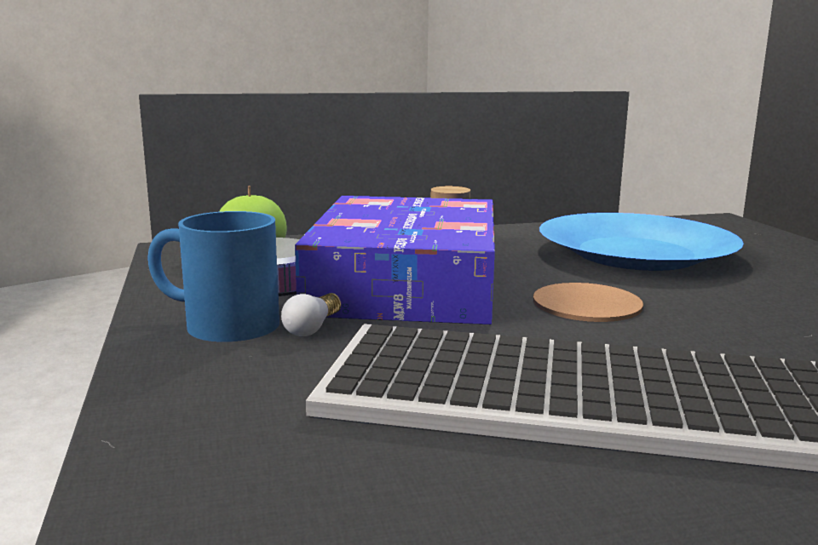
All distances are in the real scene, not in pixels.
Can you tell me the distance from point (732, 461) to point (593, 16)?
12.175 feet

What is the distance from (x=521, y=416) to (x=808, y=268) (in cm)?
49.5

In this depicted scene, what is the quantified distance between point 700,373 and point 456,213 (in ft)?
0.984

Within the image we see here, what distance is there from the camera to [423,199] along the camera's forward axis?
2.580ft

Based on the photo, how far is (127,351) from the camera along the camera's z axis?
0.553 meters

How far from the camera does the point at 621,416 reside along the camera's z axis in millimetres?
426

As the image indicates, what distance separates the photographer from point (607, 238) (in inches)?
34.49

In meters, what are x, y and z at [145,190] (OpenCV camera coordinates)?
(-1.370, -0.427, 3.941)

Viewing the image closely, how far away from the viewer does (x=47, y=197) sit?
366.1 cm

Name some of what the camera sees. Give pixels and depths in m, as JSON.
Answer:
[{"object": "box", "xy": [402, 259], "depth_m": 0.603}, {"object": "plate", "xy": [640, 240], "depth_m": 0.866}]

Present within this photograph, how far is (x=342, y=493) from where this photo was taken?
381 mm

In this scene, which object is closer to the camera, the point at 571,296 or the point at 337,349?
the point at 337,349

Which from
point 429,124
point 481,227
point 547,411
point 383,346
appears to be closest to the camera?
point 547,411

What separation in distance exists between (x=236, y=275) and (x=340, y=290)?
92 millimetres

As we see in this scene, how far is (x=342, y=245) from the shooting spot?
0.605 m

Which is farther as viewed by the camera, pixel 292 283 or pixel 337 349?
pixel 292 283

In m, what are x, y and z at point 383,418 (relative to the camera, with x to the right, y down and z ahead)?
(-0.015, 0.086, 0.445)

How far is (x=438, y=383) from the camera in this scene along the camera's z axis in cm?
46.5
